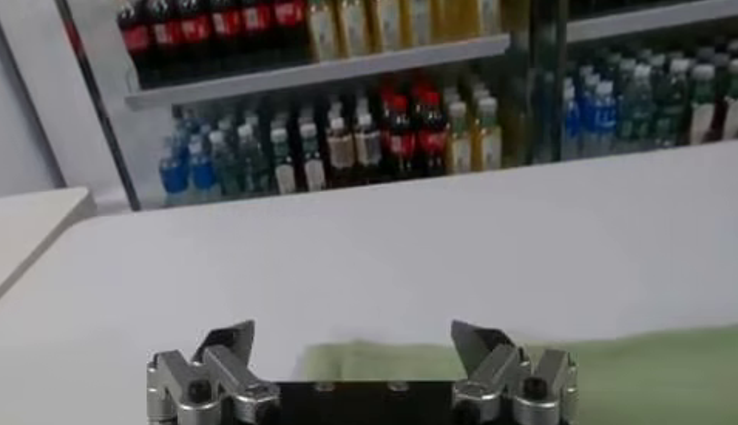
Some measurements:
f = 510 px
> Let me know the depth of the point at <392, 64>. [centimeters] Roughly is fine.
115 centimeters
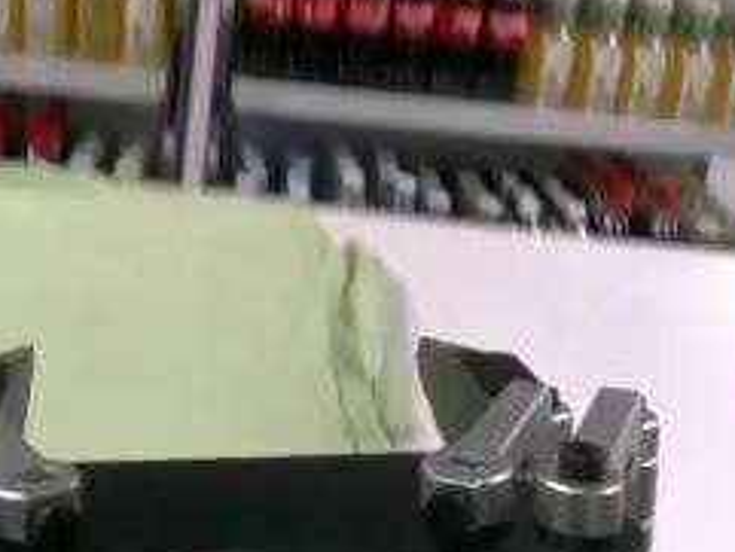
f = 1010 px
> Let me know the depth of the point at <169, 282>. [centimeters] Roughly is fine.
55 centimeters
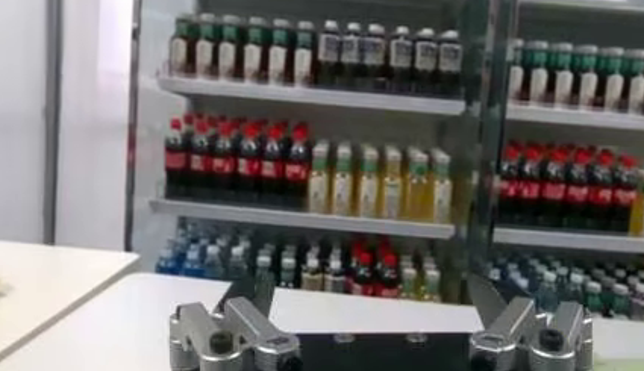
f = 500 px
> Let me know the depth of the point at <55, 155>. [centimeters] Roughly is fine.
214 centimeters
